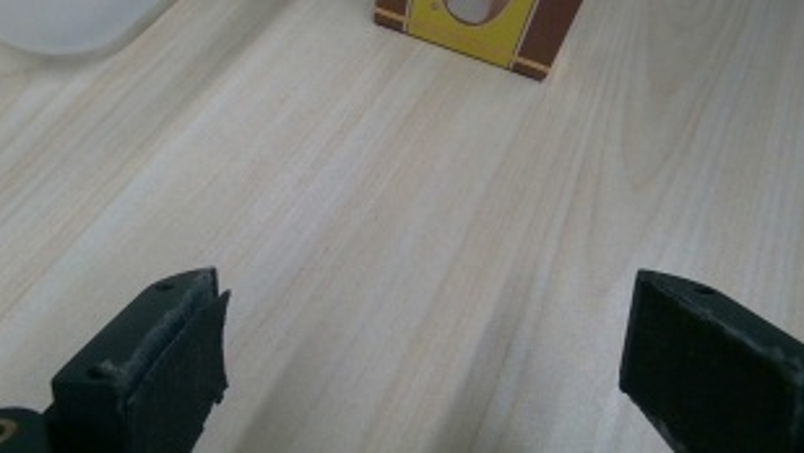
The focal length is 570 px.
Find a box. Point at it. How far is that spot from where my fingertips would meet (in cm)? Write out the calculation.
Where the fingertips would meet: pixel (422, 306), depth ≈ 11.4 cm
Box: pixel (490, 6), depth ≈ 16.8 cm
Ahead = object depth - fingertip depth = 16.8 - 11.4 = 5.4 cm
Right of the fingertips ≈ 2.5 cm
Down from the fingertips ≈ -8.6 cm
Straight-line distance = sqrt(ahead^2 + right^2 + down^2) = sqrt(5.4^2 + 2.5^2 + (-8.6)^2) = 10.5 cm
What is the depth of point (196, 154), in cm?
15.2
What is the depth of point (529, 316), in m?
0.140
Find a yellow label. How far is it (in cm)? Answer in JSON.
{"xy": [487, 40], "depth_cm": 17.6}
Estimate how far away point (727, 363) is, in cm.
6.5
